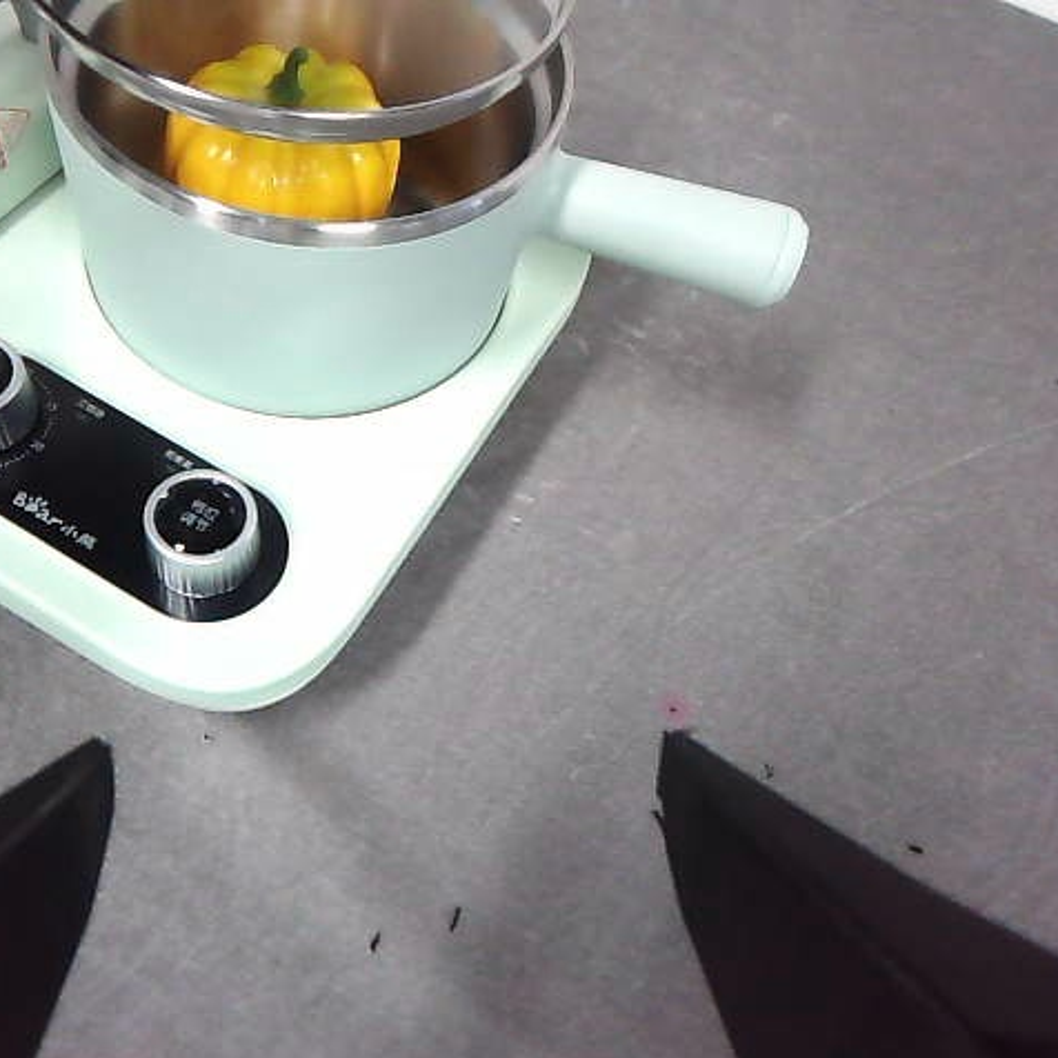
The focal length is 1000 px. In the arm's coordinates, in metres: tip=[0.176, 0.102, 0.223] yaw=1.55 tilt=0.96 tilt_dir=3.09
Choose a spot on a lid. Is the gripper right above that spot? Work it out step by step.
Lid: pixel (441, 61)
Where the gripper would land: (342, 1022)
Gap right in the picture: about 0.020 m
Gap up in the picture: about 0.276 m
Picture right, in the arm's axes = (cos(yaw), sin(yaw)) = (cos(1.55), sin(1.55)) = (0.021, 1.000)
Picture up, in the arm's axes = (-sin(yaw), cos(yaw)) = (-1.000, 0.021)
Move = gap right * picture right + gap up * picture up = 0.020 * (0.021, 1.000) + 0.276 * (-1.000, 0.021) = (-0.276, 0.026) m
Target = tip + move = (0.176, 0.102) + (-0.276, 0.026) = (-0.100, 0.128) m
Length of the move = sqrt((-0.276)^2 + 0.026^2) = 0.277 m
Lined up (within 0.02 m)? 0.277 >= 0.02, so no
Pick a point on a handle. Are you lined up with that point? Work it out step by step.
Handle: pixel (736, 245)
Where the gripper would land: (342, 1022)
Gap right in the picture: about 0.111 m
Gap up in the picture: about 0.201 m
Picture right, in the arm's axes = (cos(yaw), sin(yaw)) = (cos(1.55), sin(1.55)) = (0.021, 1.000)
Picture up, in the arm's axes = (-sin(yaw), cos(yaw)) = (-1.000, 0.021)
Move = gap right * picture right + gap up * picture up = 0.111 * (0.021, 1.000) + 0.201 * (-1.000, 0.021) = (-0.199, 0.115) m
Target = tip + move = (0.176, 0.102) + (-0.199, 0.115) = (-0.023, 0.217) m
Length of the move = sqrt((-0.199)^2 + 0.115^2) = 0.230 m
Lined up (within 0.02 m)? 0.230 >= 0.02, so no
